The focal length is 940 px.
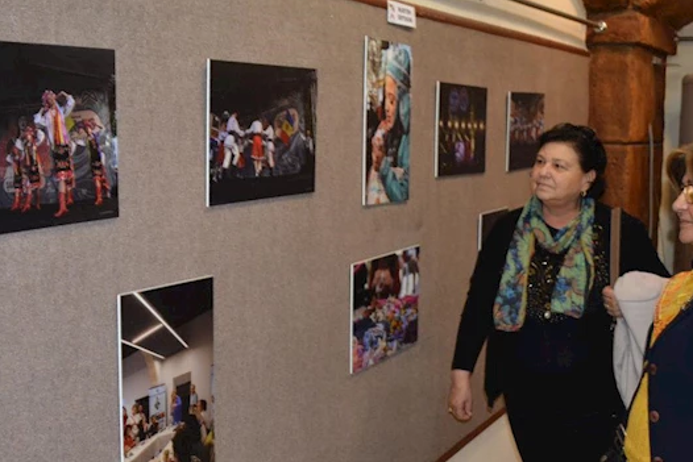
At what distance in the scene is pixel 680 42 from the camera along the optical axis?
16.6 feet

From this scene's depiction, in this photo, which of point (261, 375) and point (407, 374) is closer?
point (261, 375)

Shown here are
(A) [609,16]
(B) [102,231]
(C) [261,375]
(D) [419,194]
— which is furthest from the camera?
(A) [609,16]

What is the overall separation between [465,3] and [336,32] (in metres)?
0.91

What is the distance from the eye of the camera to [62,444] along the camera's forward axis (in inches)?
60.5

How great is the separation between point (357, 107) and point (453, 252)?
33.7 inches

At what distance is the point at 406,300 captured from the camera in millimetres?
2728

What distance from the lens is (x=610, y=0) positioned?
4178 millimetres

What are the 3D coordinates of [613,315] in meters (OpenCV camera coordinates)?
(0.66, 0.21, 2.30)

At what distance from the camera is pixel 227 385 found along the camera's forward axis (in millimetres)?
1948

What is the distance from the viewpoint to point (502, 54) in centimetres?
328

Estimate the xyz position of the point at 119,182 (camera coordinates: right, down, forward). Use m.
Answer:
(-0.39, -0.08, 1.61)

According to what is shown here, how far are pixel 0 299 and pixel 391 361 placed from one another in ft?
4.73

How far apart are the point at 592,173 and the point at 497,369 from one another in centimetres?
60

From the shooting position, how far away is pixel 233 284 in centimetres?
194

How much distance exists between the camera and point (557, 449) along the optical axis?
251 centimetres

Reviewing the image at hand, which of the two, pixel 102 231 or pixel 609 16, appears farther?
pixel 609 16

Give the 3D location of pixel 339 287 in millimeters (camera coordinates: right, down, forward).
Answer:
(-18, 142, 2350)

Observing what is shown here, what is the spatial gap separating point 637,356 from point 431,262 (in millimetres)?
862

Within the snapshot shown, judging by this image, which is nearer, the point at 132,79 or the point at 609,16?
the point at 132,79

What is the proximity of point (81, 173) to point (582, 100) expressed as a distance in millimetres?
3135

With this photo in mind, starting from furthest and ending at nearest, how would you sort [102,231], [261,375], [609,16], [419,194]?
[609,16] → [419,194] → [261,375] → [102,231]

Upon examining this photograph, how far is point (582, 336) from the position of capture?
239 cm
